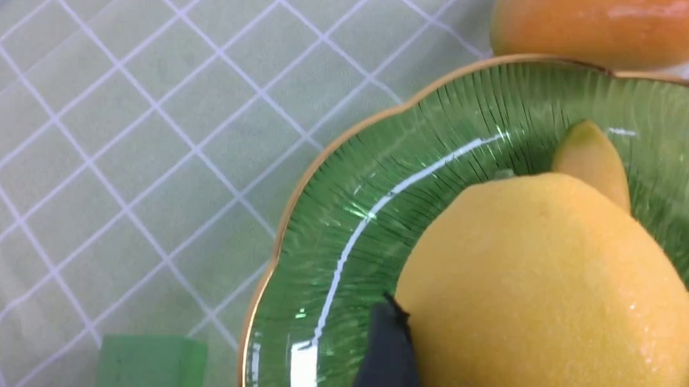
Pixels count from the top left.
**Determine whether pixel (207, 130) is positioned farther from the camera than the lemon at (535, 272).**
Yes

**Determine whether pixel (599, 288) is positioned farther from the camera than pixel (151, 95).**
No

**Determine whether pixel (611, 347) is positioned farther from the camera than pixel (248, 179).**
No

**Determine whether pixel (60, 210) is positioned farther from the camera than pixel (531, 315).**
Yes

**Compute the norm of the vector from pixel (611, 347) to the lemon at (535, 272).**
Around 0.016 m, point to point.

